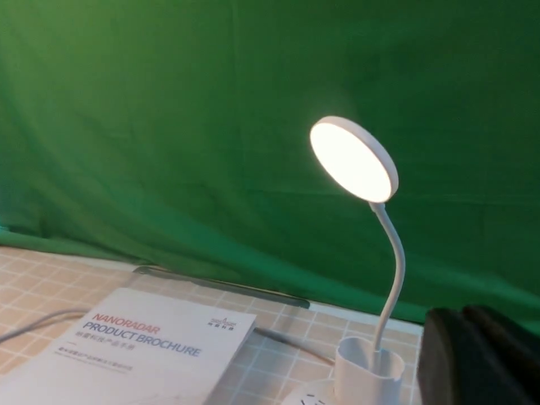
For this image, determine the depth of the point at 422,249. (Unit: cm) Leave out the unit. 68.4
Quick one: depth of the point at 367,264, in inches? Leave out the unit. 28.0
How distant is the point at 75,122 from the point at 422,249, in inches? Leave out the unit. 21.1
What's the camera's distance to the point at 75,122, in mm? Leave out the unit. 771
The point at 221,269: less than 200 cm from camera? yes
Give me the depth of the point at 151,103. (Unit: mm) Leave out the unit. 722
